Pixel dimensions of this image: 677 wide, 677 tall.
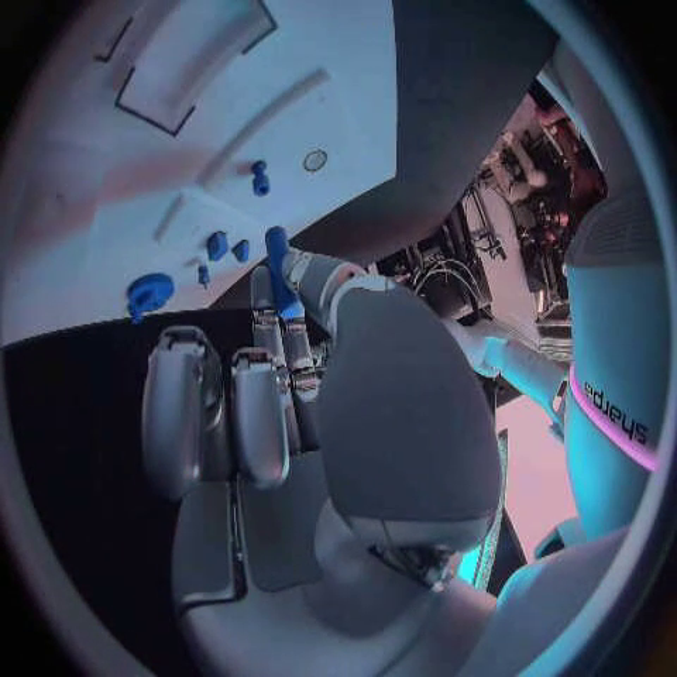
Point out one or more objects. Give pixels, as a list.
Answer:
- task board (169,171)

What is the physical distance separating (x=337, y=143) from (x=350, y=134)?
13 millimetres

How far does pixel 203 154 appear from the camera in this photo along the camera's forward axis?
0.089 m

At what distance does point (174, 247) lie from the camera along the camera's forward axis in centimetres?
14.5

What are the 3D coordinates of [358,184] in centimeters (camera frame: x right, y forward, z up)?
(3.2, 20.9, 15.6)

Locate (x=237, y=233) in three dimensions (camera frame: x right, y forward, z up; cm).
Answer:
(-10.9, 18.6, 9.5)

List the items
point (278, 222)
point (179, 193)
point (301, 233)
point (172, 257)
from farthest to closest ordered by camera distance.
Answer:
point (301, 233) → point (278, 222) → point (172, 257) → point (179, 193)

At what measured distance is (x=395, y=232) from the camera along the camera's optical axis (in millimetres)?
436

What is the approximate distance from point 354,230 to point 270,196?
218 millimetres

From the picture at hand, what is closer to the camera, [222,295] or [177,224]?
[177,224]

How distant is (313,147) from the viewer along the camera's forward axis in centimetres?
12.8

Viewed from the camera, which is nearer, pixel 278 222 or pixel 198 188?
pixel 198 188

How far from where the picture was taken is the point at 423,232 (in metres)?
0.526

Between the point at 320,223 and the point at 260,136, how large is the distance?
0.578 ft

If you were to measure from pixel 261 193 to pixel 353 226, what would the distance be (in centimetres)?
23.3

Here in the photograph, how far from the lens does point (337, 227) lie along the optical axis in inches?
12.02

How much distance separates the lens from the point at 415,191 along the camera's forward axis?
275mm

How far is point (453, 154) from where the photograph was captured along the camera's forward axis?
0.195 meters
